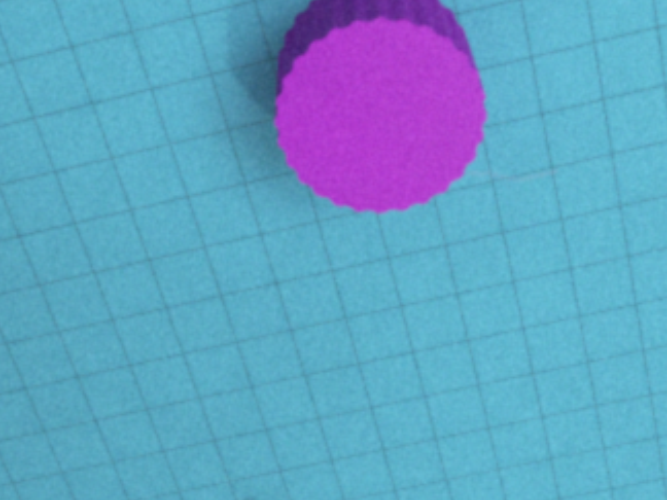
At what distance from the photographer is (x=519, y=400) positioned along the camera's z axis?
273 mm

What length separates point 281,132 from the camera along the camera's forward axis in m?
0.218

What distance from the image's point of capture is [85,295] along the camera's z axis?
258mm

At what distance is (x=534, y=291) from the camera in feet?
0.852

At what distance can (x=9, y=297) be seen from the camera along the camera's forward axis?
10.16 inches

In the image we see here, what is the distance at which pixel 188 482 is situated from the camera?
0.924ft

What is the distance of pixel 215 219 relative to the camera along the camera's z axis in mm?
250

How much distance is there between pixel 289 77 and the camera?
0.699 feet
